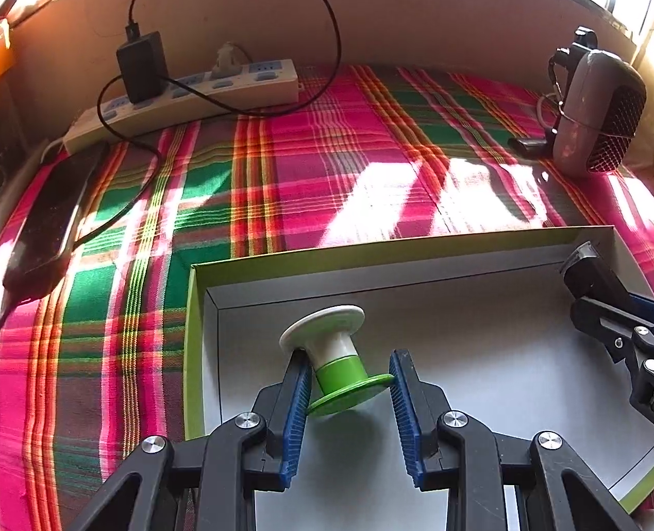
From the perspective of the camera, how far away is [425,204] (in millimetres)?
192

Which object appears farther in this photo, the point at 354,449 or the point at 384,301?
the point at 384,301

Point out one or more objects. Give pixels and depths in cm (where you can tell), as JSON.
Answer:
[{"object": "dark phone", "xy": [55, 217]}, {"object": "charger", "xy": [142, 69], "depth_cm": 22.5}]

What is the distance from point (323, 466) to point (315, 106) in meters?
0.280

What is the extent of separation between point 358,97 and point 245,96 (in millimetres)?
112

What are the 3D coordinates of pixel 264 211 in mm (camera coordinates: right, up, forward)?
(-37, 32, 185)

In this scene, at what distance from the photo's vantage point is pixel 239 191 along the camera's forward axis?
0.195 meters

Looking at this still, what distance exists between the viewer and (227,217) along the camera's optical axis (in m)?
0.182

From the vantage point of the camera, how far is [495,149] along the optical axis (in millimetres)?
245

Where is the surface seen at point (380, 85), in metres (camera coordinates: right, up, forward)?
(0.057, 0.203, 0.312)

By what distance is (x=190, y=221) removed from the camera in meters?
0.179

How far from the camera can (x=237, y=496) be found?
5.2 cm

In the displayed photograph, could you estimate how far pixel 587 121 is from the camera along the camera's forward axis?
178 mm

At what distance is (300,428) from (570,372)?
0.140m

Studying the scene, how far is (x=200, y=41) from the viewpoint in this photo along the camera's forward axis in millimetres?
293

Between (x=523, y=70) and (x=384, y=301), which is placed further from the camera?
(x=523, y=70)

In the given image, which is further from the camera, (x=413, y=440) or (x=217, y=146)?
(x=217, y=146)

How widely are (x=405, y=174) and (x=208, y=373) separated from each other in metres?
0.175
